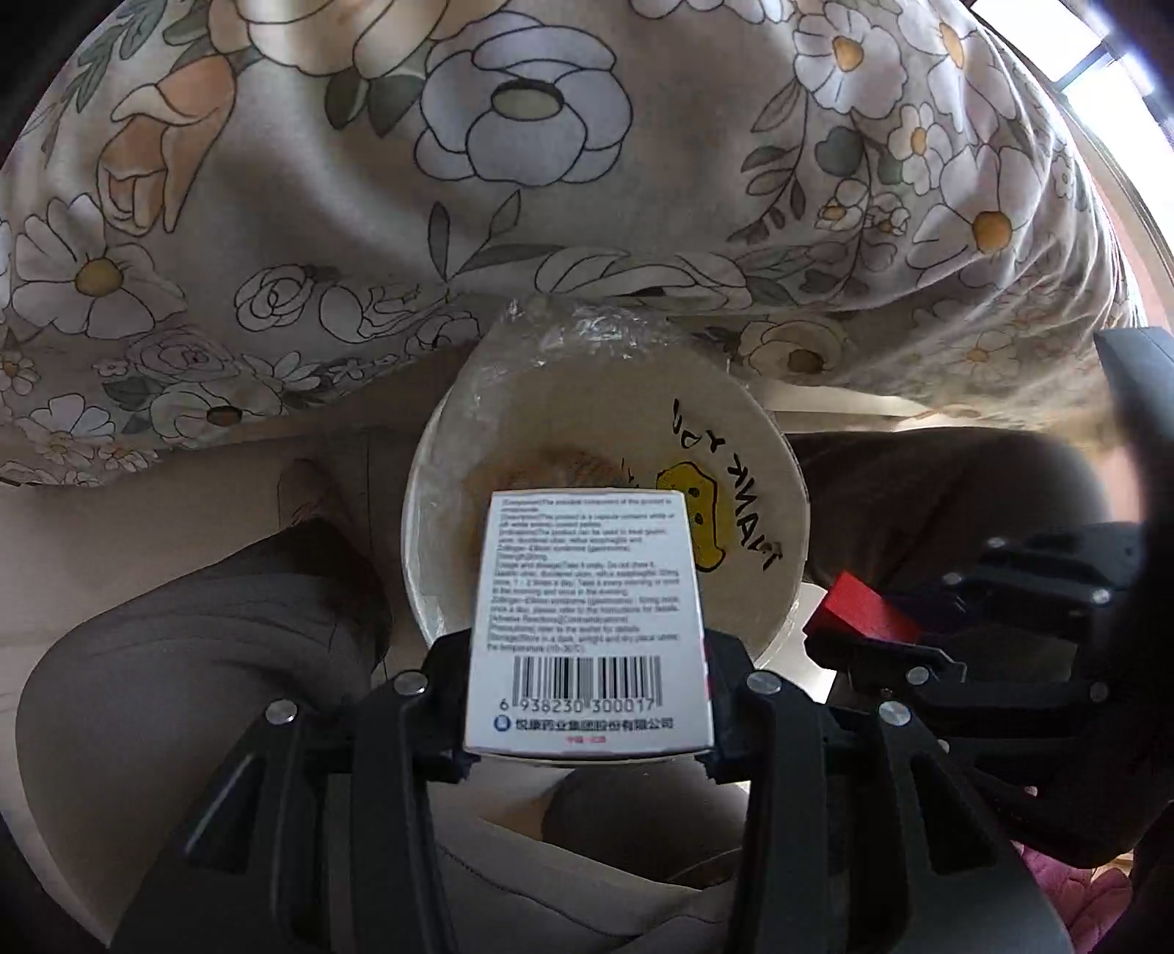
Determine whether the white carton is narrower than 70 mm.
Yes.
Tell me how far into the scene the floral bedspread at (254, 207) sits, measured from the camera. Answer in a sentence.
That's 69 mm.
What's the range from the camera to the white carton? Answer in a sentence.
The depth is 72 mm.
